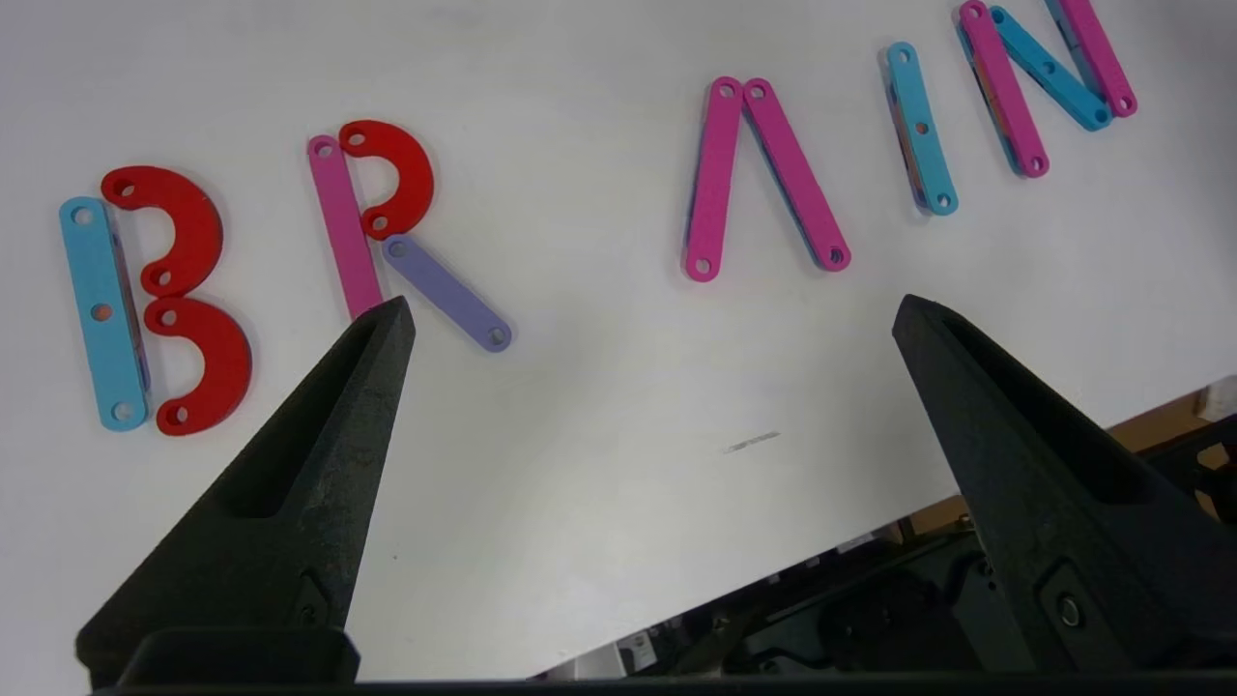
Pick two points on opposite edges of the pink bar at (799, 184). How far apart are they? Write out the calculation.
True size ≈ 13.2 cm
Edges: (751, 79), (839, 270)
Size in the image = √((839 - 751)² + (270 - 79)²) = 210 px
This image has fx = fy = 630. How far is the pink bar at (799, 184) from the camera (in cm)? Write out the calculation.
Depth = focal length × true size / size in the image = 630 × 13.2 / 210 = 39.6 cm
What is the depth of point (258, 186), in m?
0.340
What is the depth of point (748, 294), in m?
0.377
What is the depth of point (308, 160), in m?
0.343
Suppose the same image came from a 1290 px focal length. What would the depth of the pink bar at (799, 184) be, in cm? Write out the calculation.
Depth = focal length × true size / size in the image = 1290 × 13.2 / 210 = 81.1 cm
